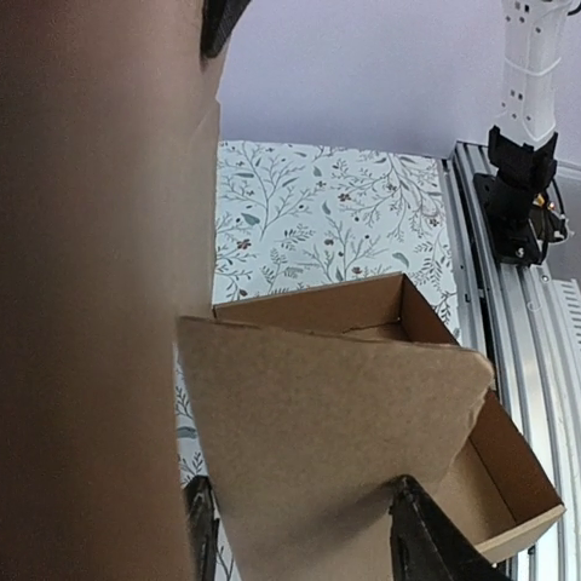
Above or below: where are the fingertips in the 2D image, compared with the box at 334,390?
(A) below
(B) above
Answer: (A)
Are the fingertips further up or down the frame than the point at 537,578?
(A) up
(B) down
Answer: (A)
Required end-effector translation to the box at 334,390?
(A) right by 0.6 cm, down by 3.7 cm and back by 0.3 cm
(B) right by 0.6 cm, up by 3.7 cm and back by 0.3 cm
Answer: (B)
